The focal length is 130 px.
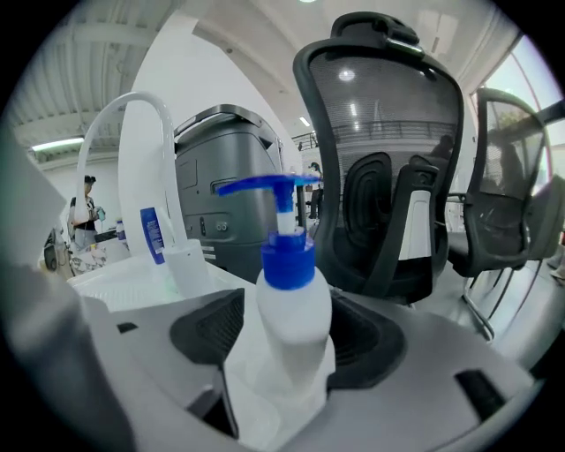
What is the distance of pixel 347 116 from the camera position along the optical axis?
0.229 metres

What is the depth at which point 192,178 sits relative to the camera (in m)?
0.521

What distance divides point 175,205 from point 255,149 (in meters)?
0.466

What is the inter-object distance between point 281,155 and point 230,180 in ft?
1.150

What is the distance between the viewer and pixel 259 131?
1.642ft

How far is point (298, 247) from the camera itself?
52mm

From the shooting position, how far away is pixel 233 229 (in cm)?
52.2

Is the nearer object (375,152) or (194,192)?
(375,152)

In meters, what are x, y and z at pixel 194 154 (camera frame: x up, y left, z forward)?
(0.325, 0.405, 0.494)

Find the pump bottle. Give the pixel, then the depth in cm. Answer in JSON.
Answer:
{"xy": [291, 305], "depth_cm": 5.5}

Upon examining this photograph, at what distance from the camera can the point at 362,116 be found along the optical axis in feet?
0.731

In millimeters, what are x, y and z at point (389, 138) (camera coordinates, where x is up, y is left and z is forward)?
(211, -254, 237)

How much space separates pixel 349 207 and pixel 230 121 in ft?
1.800

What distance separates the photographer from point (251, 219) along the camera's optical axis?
52.3 centimetres

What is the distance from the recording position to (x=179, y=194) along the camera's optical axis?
1.870 feet

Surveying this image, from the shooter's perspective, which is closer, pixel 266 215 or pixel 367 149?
pixel 367 149

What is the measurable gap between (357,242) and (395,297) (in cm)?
19.6
